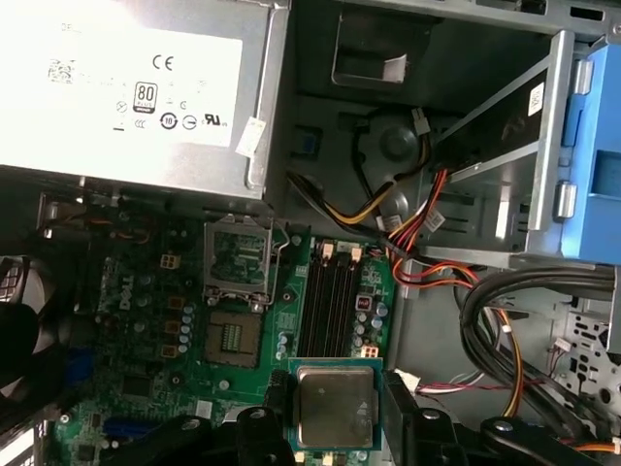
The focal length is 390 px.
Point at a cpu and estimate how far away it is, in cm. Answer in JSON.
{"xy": [335, 407], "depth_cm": 15.1}
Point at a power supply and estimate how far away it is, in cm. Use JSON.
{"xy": [137, 87], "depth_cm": 15.0}
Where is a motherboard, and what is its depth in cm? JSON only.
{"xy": [145, 320], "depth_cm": 28.8}
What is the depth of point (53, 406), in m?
0.263
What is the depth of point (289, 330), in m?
0.293
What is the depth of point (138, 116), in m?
0.150
